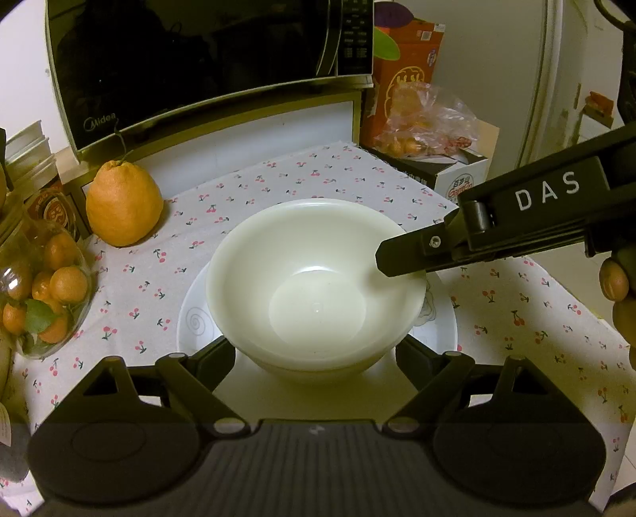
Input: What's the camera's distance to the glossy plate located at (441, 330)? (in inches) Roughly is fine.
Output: 7 in
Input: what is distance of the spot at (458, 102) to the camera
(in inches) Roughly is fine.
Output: 22 in
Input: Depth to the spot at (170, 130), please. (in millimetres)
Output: 330 mm
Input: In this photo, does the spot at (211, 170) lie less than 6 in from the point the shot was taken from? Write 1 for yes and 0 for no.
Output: 0
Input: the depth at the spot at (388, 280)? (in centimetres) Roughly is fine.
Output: 16 cm
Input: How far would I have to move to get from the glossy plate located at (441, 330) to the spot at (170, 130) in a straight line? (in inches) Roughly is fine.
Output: 15 in
